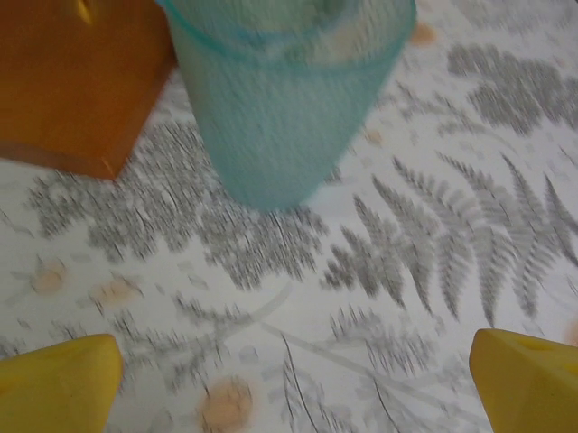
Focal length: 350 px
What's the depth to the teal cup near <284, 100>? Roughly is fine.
10 centimetres
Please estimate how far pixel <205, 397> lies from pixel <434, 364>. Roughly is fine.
10 centimetres
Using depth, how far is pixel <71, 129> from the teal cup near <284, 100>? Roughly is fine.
12 centimetres
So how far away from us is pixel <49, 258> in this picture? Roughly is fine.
15 centimetres
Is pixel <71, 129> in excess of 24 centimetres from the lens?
no
